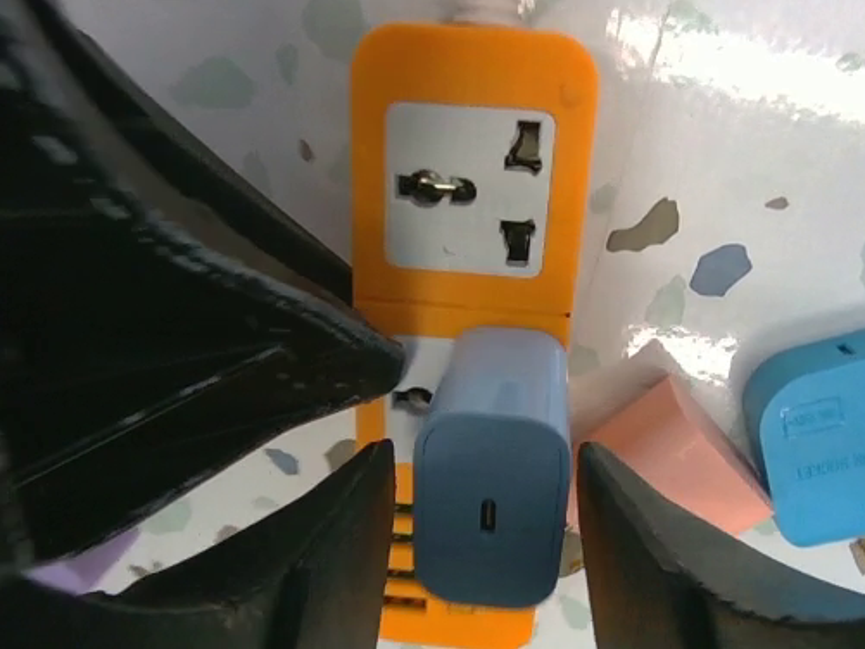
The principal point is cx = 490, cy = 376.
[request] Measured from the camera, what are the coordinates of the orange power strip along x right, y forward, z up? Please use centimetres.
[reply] [-0.3, 12.8, 6.0]
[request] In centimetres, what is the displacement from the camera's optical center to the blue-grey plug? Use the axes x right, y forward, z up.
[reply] [0.1, 11.8, -1.6]
